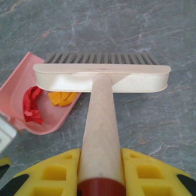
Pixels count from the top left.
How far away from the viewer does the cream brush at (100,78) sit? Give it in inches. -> roughly 6.3in
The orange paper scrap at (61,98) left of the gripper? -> yep
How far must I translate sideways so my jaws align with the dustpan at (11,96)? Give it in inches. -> left by 7.1in
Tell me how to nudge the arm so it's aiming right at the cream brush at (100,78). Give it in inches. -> left by 0.1in / up by 0.8in
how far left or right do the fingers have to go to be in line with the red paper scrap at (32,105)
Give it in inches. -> left by 5.0in
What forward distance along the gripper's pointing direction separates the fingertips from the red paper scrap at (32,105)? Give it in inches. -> roughly 7.3in
